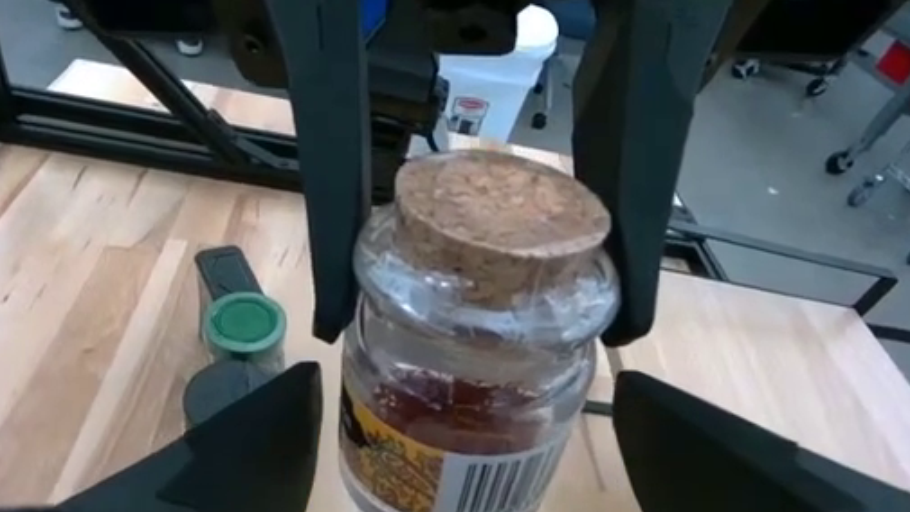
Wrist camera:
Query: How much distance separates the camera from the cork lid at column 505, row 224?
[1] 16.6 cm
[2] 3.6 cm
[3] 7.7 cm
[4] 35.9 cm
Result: [3]
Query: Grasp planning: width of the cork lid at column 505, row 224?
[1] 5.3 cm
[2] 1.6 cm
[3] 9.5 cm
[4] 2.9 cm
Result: [4]
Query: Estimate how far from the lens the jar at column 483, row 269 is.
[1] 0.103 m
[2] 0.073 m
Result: [2]
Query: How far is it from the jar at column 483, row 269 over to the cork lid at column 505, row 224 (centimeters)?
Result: 0.8 cm
